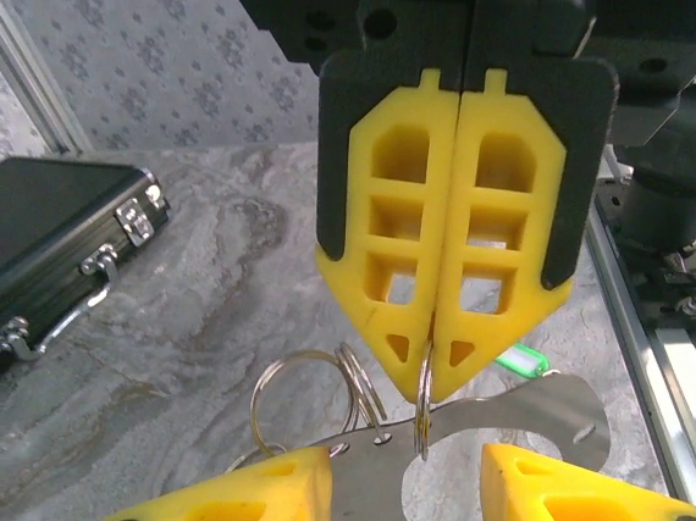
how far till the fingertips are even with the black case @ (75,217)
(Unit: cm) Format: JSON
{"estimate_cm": 32.4}
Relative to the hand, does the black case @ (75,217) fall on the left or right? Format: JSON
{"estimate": "left"}
